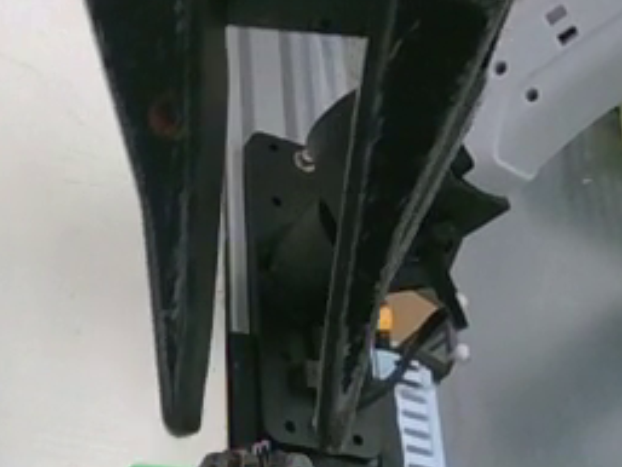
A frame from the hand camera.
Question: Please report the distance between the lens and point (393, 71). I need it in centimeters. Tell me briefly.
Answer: Relative to the camera, point (393, 71) sits at a depth of 14.7 cm.

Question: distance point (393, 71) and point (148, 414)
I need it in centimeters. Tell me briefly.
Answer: Straight-line distance, point (393, 71) to point (148, 414): 36.9 cm.

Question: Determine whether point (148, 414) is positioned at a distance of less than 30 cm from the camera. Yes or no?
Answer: no

